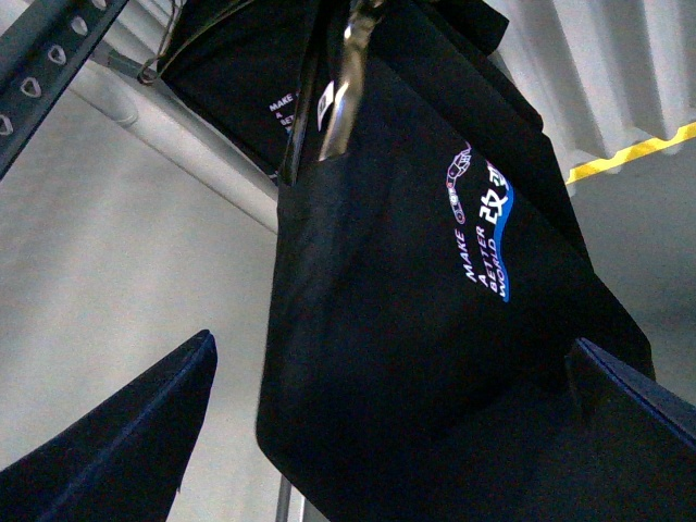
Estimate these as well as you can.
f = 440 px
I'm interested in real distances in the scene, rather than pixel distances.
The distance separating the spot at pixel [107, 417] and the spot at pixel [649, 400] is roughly 0.093 meters.
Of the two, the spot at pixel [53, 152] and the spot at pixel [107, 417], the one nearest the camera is the spot at pixel [107, 417].
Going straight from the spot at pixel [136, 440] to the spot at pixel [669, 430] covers 0.088 meters.
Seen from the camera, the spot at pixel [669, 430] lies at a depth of 0.072 meters.
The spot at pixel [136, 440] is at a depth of 0.070 meters.
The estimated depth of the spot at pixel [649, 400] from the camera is 0.077 meters.
